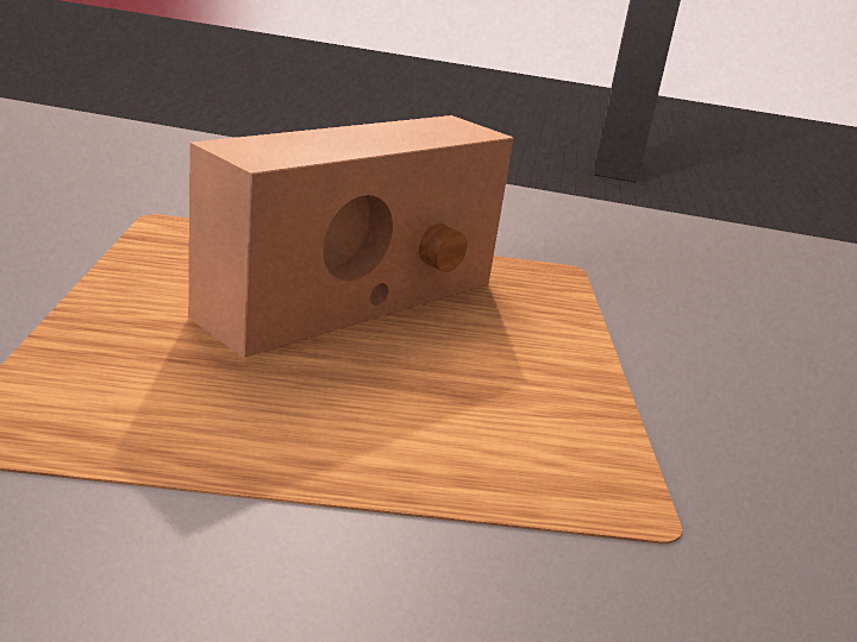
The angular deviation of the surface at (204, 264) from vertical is 0°.
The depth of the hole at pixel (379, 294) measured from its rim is 0.5 cm.
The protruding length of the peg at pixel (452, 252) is 1.2 cm.
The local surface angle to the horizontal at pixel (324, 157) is 1°.
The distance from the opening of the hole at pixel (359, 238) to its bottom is 1.6 cm.
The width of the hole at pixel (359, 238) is 4.1 cm.
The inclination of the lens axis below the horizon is 26°.
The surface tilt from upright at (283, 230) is 0°.
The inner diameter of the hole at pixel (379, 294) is 1.2 cm.
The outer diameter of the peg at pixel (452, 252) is 2.1 cm.
